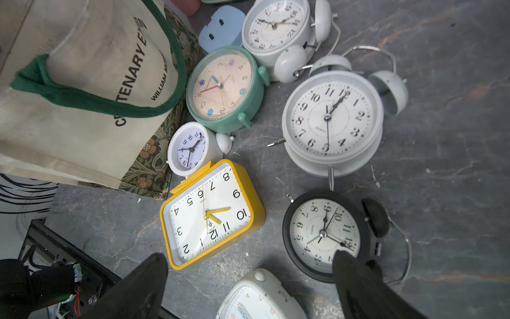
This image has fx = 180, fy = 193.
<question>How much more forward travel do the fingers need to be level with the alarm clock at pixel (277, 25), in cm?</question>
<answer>26.0</answer>
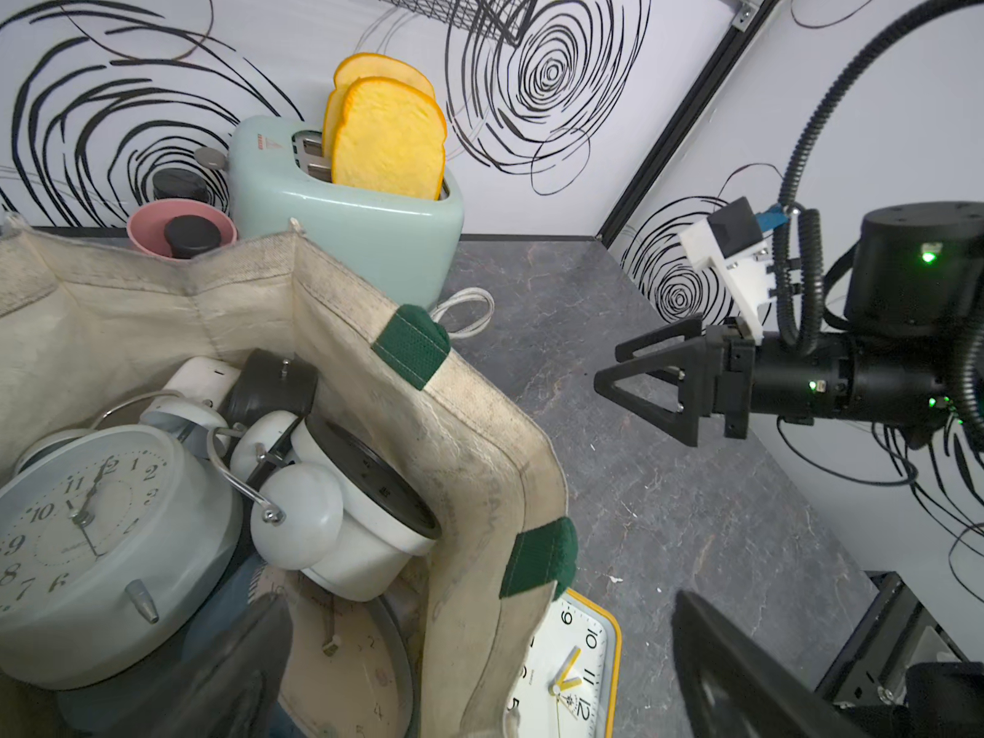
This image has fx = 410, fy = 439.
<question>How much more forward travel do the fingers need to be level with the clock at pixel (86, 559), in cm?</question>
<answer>7.5</answer>
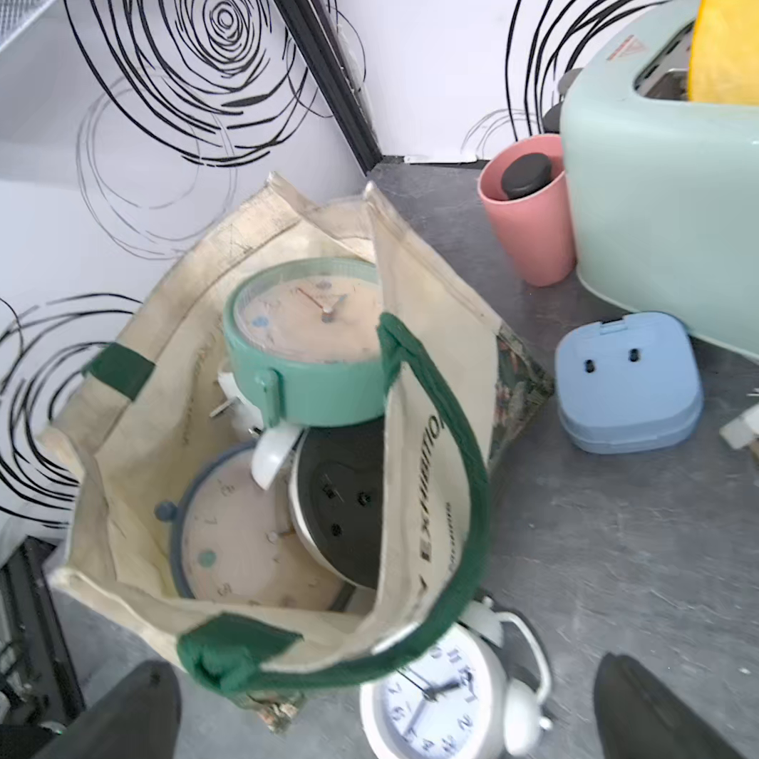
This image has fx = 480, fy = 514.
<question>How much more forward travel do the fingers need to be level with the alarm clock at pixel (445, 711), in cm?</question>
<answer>12.1</answer>
